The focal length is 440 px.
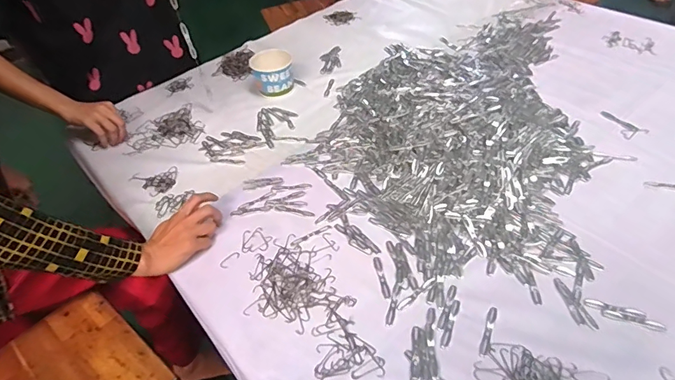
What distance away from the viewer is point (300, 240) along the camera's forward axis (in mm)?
684

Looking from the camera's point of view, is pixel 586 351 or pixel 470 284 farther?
pixel 470 284

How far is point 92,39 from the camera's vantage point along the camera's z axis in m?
0.936

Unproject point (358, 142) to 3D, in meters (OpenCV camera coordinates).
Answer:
(0.040, -0.089, 0.821)

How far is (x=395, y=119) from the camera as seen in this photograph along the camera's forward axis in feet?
2.691

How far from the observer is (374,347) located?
1.810 feet

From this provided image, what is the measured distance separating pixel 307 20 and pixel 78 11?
0.562 m

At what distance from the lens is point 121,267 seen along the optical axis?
0.615 m

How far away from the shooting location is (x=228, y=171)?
815mm

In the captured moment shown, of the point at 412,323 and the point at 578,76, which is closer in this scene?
the point at 412,323

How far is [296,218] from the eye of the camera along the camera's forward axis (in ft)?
2.353

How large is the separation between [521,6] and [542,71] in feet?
1.087

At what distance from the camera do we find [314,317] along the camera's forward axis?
0.589 metres

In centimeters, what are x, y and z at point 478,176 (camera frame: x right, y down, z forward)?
(22.7, -2.2, 70.2)

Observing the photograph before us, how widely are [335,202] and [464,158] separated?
225mm

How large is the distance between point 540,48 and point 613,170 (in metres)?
0.412

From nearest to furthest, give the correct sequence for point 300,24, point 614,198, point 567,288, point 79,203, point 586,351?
point 586,351, point 567,288, point 614,198, point 300,24, point 79,203

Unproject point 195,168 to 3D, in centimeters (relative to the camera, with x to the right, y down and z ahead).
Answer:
(-27.0, -4.1, 83.0)

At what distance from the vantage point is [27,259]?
550 mm

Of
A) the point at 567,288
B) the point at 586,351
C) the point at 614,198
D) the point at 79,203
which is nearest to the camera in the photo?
the point at 586,351

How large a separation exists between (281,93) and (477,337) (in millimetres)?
655

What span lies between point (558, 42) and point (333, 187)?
69.0 centimetres

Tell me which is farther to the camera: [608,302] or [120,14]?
[120,14]
